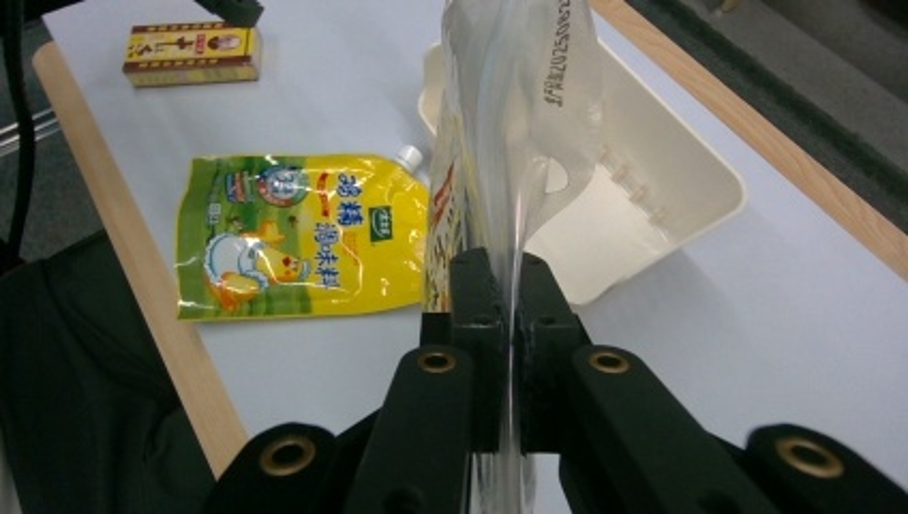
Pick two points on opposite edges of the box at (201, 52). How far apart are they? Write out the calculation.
Real span ≈ 12.5 cm
Endpoints: (126, 57), (259, 49)
Span in the image = √((259 - 126)² + (57 - 49)²) = 133 px
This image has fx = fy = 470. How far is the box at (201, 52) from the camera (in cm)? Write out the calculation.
Depth = focal length × real span / span in the image = 470 × 12.5 / 133 = 44.2 cm
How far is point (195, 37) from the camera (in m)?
0.452
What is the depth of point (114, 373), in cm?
43.9
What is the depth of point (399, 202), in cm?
39.1
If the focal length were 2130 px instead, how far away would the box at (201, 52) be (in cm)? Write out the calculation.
Depth = focal length × real span / span in the image = 2130 × 12.5 / 133 = 200.2 cm
